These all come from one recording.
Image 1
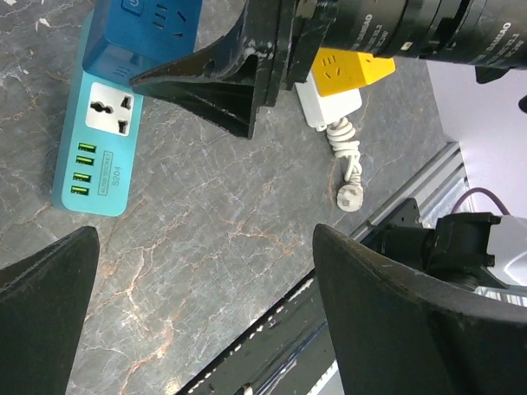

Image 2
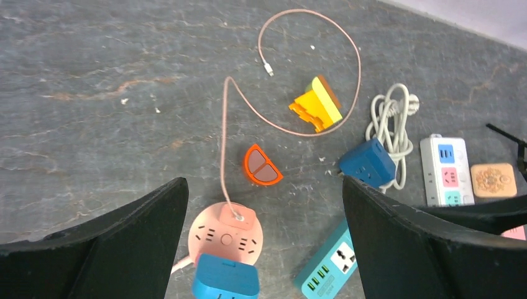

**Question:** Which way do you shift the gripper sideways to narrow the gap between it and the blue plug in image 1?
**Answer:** left

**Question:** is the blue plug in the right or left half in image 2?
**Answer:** right

